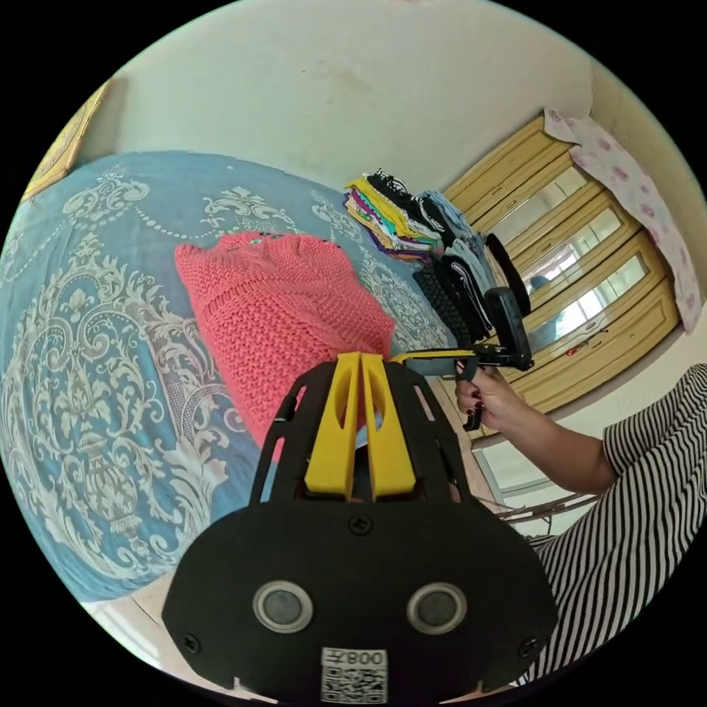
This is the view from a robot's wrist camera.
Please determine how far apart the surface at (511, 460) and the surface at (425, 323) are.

about 167.8 centimetres

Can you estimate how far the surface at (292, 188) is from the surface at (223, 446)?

about 88.7 centimetres

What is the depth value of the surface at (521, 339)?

about 23.4 centimetres

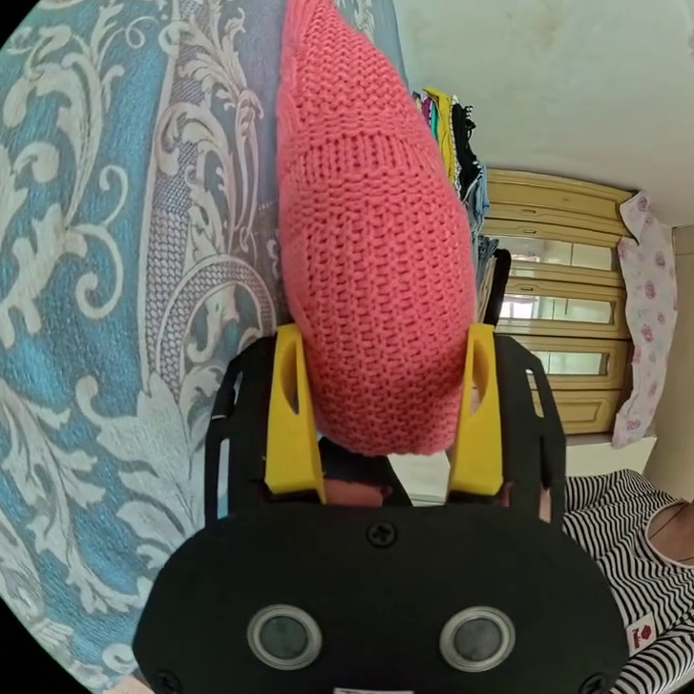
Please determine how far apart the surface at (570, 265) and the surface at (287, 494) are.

about 210.4 centimetres

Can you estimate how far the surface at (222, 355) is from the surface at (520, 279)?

about 191.7 centimetres

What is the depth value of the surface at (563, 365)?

about 153.9 centimetres

